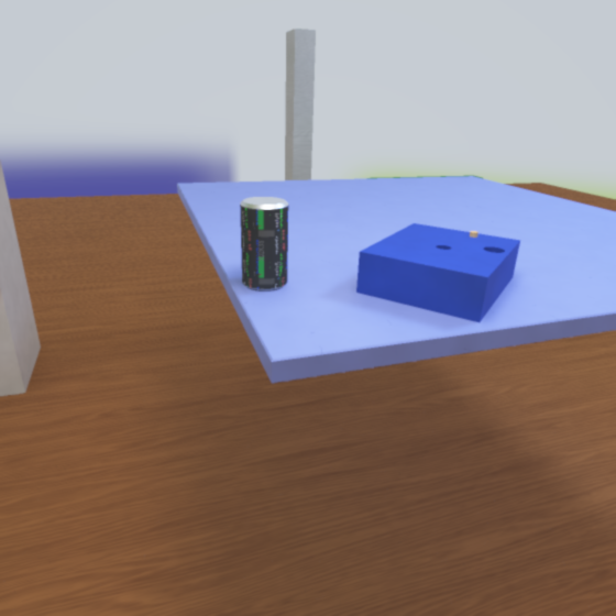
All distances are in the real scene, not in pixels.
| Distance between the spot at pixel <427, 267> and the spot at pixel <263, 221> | 0.222 metres |
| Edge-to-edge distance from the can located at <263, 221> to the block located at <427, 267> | 0.101 metres |
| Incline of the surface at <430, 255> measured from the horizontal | 0 degrees |
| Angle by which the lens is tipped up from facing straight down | 66 degrees |
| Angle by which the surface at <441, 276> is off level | 90 degrees |
